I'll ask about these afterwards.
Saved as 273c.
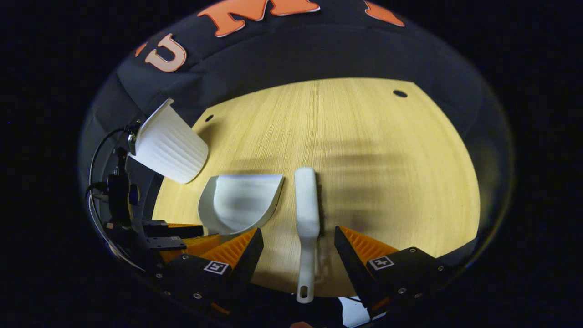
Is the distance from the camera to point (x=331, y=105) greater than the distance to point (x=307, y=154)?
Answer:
Yes.
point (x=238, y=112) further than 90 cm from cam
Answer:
No.
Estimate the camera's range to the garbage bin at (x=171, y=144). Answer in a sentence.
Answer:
From the viewpoint of this photo, the garbage bin at (x=171, y=144) is 26.4 cm away.
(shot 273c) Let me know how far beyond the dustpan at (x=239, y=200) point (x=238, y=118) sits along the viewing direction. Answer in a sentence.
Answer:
Relative to the camera, point (x=238, y=118) is deeper than the dustpan at (x=239, y=200) by 18.5 cm.
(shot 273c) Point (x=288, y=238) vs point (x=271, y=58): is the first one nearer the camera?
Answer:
Yes.
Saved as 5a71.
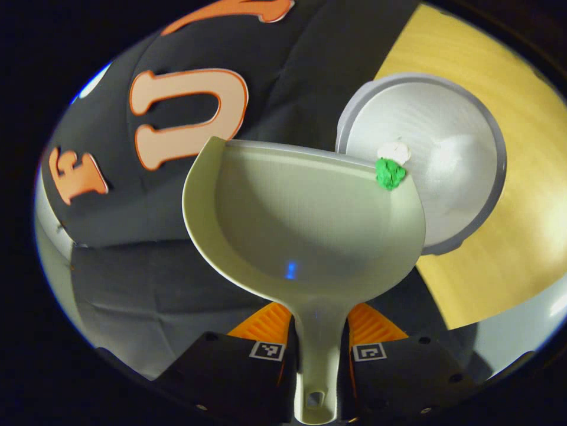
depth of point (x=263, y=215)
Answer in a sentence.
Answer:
Seen from the camera, point (x=263, y=215) lies at a depth of 16.6 cm.
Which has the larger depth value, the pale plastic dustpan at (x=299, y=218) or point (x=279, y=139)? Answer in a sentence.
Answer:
Of the pale plastic dustpan at (x=299, y=218) and point (x=279, y=139), the one sitting further away is point (x=279, y=139).
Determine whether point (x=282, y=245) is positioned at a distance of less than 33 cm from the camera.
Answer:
Yes.
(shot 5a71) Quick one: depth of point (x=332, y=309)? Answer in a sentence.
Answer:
From where the picture was taken, point (x=332, y=309) is about 9.7 cm away.
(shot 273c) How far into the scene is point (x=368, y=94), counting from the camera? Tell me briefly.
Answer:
The depth of point (x=368, y=94) is 34.9 cm.
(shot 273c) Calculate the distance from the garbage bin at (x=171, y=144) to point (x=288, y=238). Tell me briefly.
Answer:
Straight-line distance, the garbage bin at (x=171, y=144) to point (x=288, y=238): 36.1 cm.
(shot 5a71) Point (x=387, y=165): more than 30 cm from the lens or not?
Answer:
No.
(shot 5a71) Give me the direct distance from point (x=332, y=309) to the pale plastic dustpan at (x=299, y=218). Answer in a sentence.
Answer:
The distance of point (x=332, y=309) from the pale plastic dustpan at (x=299, y=218) is about 9.3 cm.
